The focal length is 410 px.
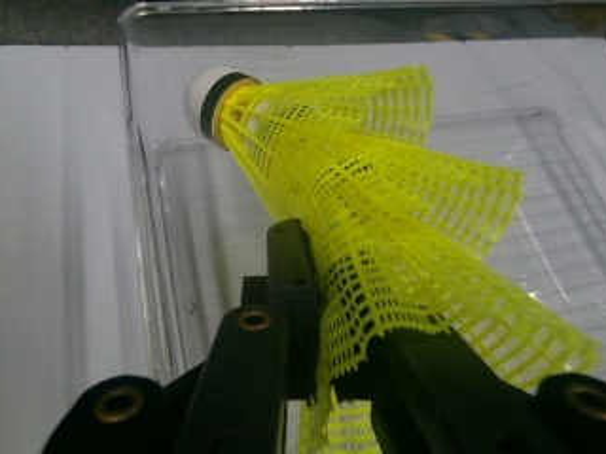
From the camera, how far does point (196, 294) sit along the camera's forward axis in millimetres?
173

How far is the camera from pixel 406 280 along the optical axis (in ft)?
0.264

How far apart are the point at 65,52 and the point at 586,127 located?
12.52 inches

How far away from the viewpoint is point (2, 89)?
19.4 centimetres

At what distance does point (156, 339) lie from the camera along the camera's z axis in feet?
0.533

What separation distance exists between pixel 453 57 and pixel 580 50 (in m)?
0.108

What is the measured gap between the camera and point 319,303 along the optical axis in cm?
8.4

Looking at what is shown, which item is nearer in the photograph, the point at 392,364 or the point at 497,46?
the point at 392,364

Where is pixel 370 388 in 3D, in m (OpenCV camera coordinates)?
(0.012, 0.029, 0.074)

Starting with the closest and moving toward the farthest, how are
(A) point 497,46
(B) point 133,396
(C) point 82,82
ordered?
(B) point 133,396 < (C) point 82,82 < (A) point 497,46

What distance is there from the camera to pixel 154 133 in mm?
202

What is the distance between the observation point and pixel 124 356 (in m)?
0.157

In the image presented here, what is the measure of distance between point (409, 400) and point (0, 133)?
21.2 centimetres

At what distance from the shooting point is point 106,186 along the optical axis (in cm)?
18.5

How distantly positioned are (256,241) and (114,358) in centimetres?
7.7

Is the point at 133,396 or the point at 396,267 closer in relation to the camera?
the point at 133,396

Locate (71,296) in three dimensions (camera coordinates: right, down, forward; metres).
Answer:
(-0.095, 0.028, 0.162)

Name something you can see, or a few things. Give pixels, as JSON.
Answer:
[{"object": "yellow mesh shuttlecock", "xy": [368, 190]}]
